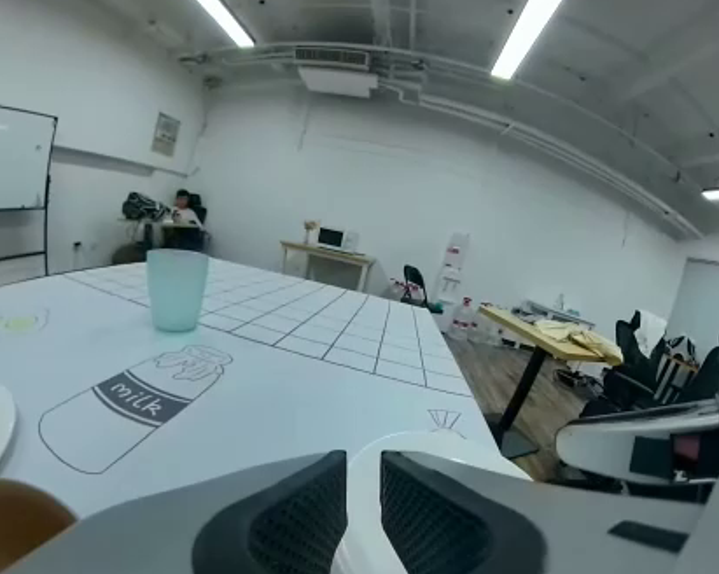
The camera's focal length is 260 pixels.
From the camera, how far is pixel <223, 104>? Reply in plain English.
3.57m or so.
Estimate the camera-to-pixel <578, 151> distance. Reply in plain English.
It's about 2.56m away.
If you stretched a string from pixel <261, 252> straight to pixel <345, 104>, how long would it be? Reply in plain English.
2.43m
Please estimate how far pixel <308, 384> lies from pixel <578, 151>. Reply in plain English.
Close to 4.02m.
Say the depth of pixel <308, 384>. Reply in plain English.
Somewhere near 0.26m.
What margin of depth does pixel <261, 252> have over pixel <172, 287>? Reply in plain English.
Looks like 3.49m.
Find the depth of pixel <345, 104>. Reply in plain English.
I'd say 3.40m.
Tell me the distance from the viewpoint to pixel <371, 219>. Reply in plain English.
Around 3.52m.
